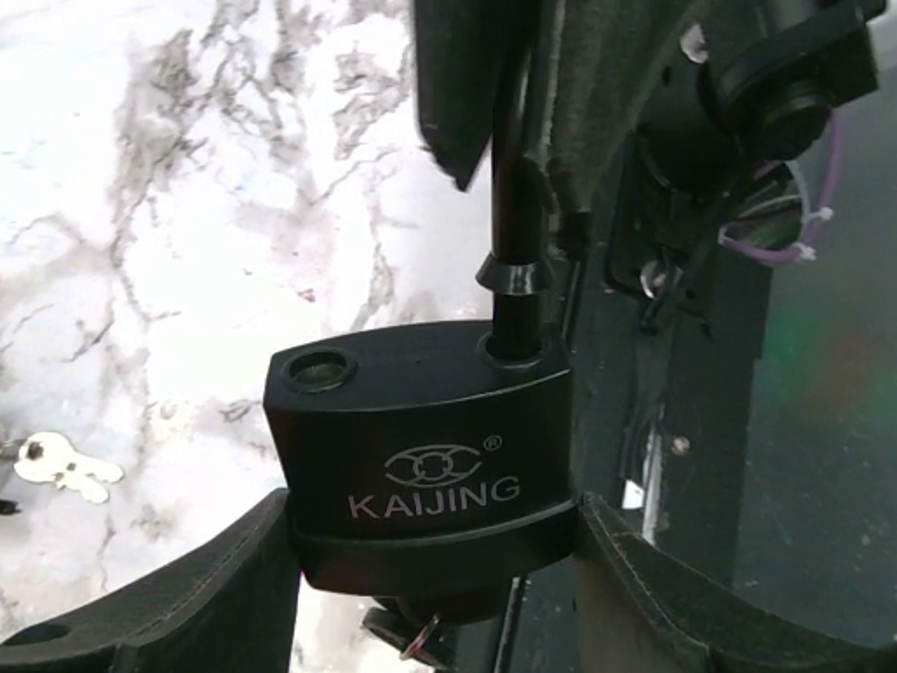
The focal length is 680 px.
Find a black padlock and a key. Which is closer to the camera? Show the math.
Black padlock: at (424, 448), depth ≈ 11.5 cm
Key: at (49, 457), depth ≈ 28.9 cm
Depths: 11.5 < 28.9
Answer: black padlock
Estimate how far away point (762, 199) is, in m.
0.450
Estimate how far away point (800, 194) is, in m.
0.461
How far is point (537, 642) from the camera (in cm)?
34.5
